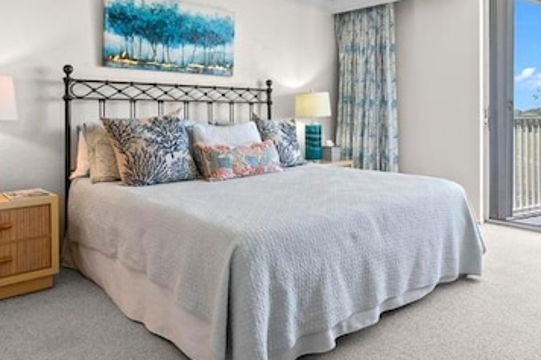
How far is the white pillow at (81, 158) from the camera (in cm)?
329.8
